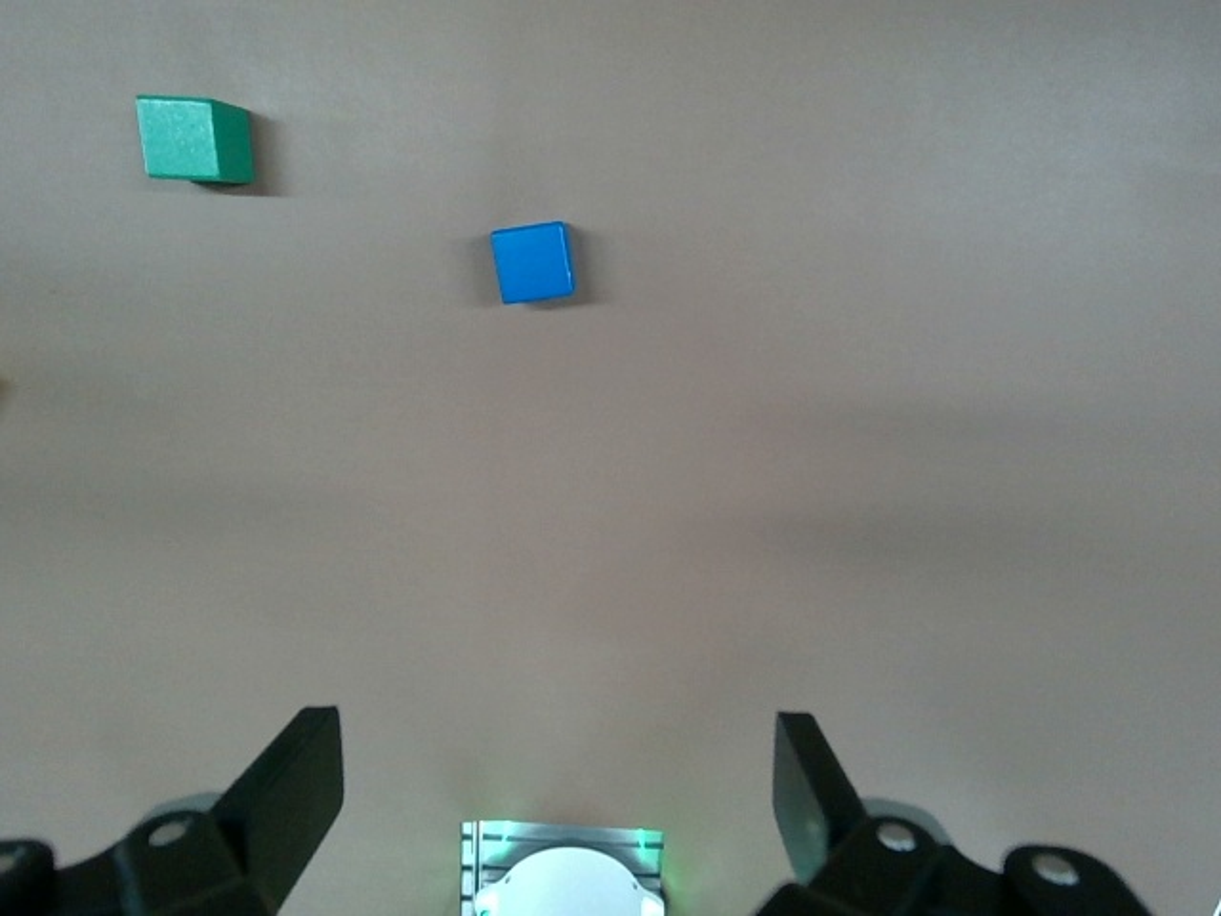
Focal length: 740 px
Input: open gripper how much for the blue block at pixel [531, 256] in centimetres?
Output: 5.0 centimetres.
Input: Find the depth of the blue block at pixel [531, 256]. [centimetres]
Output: 49.8 centimetres.
